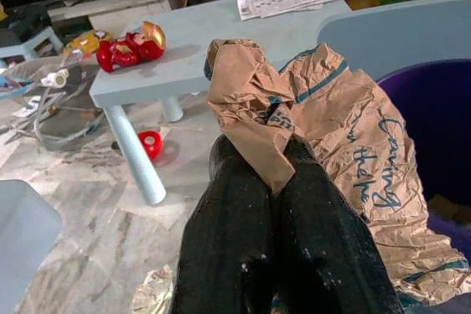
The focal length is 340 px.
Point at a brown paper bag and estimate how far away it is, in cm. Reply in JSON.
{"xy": [317, 100], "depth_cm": 11.7}
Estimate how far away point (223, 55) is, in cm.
9.6
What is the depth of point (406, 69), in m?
0.449
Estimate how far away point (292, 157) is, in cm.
7.3
